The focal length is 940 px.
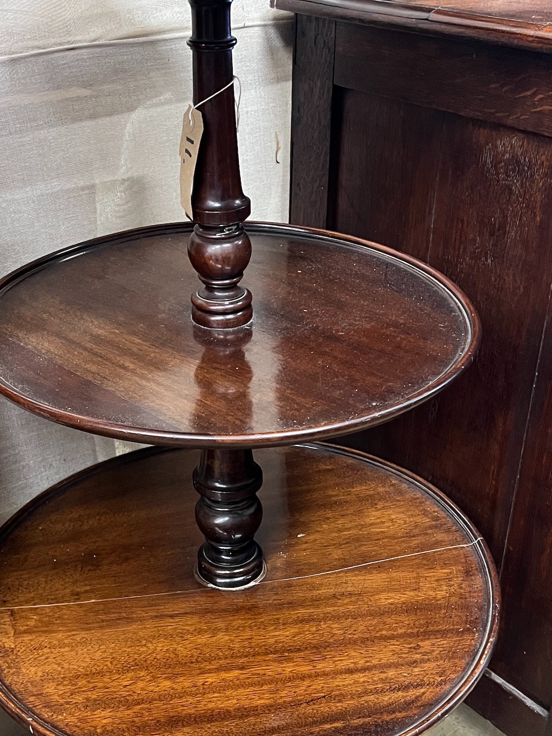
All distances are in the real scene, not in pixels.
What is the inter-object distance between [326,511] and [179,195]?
0.49m

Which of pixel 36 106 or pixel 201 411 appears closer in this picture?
pixel 201 411

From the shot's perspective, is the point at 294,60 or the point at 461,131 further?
the point at 294,60

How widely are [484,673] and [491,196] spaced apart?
0.71 meters

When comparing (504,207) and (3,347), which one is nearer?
(3,347)

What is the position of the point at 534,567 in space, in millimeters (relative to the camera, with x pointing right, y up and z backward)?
(374, -290, -1355)

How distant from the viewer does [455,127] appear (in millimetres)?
1269

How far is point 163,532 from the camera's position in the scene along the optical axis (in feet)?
4.17

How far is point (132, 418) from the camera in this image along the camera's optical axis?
0.88 m

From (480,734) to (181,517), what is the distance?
2.57 ft

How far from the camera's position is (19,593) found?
3.77 ft

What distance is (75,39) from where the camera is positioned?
124 cm

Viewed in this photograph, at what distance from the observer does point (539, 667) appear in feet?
4.57

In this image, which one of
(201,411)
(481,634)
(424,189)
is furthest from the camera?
(424,189)

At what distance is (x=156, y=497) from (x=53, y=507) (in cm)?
15

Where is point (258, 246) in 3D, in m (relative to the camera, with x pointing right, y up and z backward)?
(-0.02, 0.16, -1.27)

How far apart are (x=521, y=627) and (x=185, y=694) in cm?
62

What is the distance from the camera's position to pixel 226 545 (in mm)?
1155

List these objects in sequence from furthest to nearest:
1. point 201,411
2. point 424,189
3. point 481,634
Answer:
point 424,189, point 481,634, point 201,411

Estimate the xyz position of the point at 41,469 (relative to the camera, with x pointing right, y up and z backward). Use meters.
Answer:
(-0.36, -0.16, -1.44)

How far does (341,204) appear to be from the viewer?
150 centimetres

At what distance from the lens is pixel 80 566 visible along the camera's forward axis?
1202 mm

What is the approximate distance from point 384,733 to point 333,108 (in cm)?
90
